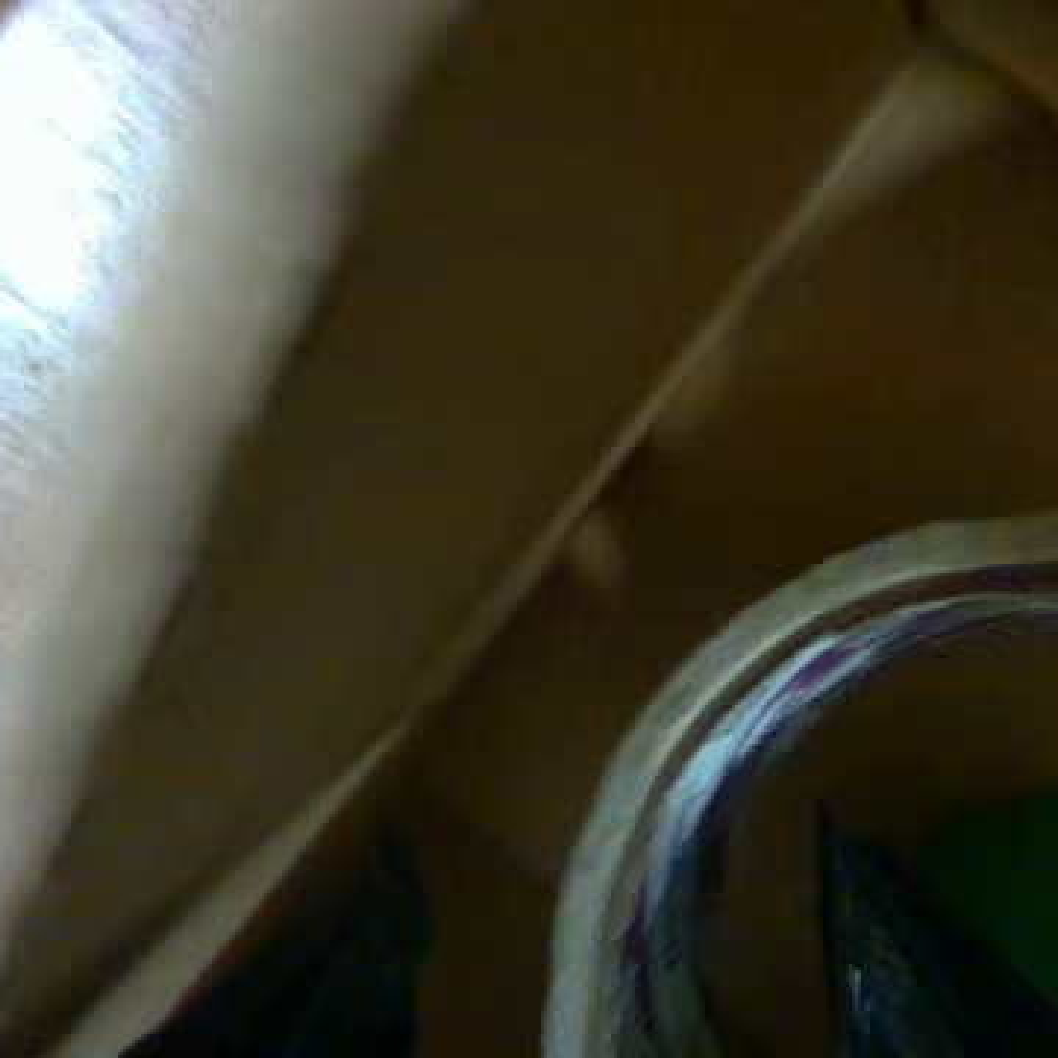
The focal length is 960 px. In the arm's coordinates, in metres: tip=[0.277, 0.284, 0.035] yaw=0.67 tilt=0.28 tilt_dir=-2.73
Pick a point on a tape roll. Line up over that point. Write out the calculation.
Tape roll: pixel (871, 592)
Going straight down, the gripper lands at: (712, 664)
Error right in the picture ≈ 0.021 m
Error up in the picture ≈ 0.014 m
Picture right, in the arm's axes = (cos(yaw), sin(yaw)) = (cos(0.67), sin(0.67)) = (0.784, 0.621)
Picture up, in the arm's axes = (-sin(yaw), cos(yaw)) = (-0.621, 0.784)
Move = error right · picture right + error up · picture up = 0.021 · (0.784, 0.621) + 0.014 · (-0.621, 0.784) = (0.008, 0.024) m
Goal = tip + move = (0.277, 0.284) + (0.008, 0.024) = (0.285, 0.308) m
Length of the move = √(0.008² + 0.024²) = 0.025 m
Lined up to begin with (within 0.02 m)? 0.025 ≥ 0.02, so no
